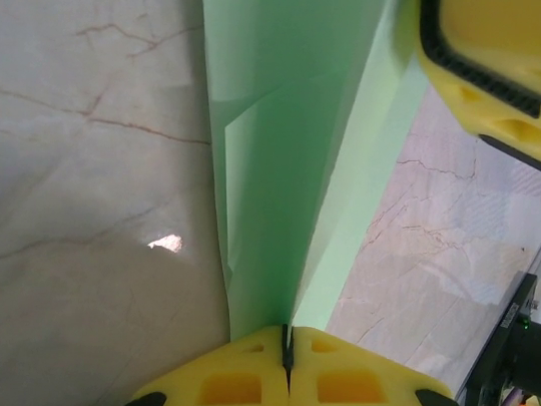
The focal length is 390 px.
How far away from the viewer does the point at (344, 56) sit (metres)? Format: JSON
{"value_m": 0.081}

Length of the straight line joining the point at (337, 16) and the point at (370, 182) (metres)? Format: JSON
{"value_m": 0.048}

How far does the point at (437, 280) lie from the point of view of this shot (metres)? Format: JSON
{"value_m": 0.184}

Estimate how far from the lens the point at (161, 104) is. Measure in metres. Format: JSON
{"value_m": 0.061}

Which sits closer to the camera, the point at (438, 348) or the point at (319, 89), in this frame? Format: JSON
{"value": "point at (319, 89)"}

how far apart the point at (161, 104) and the point at (344, 56)
Measure in metres. Format: JSON
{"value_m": 0.040}

How far is the point at (370, 182) from where the picture was taken (metres)? Format: JSON
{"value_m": 0.111}

